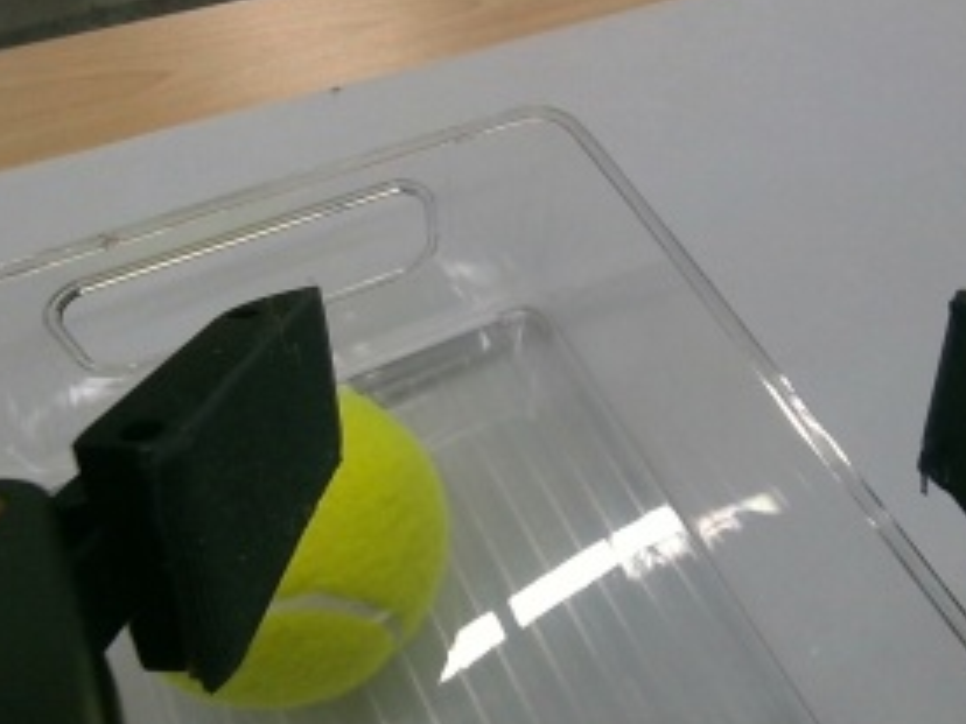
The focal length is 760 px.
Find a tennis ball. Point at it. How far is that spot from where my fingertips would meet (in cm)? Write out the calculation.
Where the fingertips would meet: pixel (618, 366), depth ≈ 10.8 cm
Tennis ball: pixel (365, 571), depth ≈ 15.8 cm
Ahead = object depth - fingertip depth = 15.8 - 10.8 = 5.0 cm
Right of the fingertips ≈ -5.0 cm
Down from the fingertips ≈ 4.1 cm
Total distance = √(ahead² + right² + down²) = √(5.0² + (-5.0)² + 4.1²) = 8.2 cm
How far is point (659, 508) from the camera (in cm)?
21.0
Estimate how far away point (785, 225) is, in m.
0.274
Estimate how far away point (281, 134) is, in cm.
27.4
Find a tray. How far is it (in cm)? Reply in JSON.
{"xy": [701, 652], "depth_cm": 18.9}
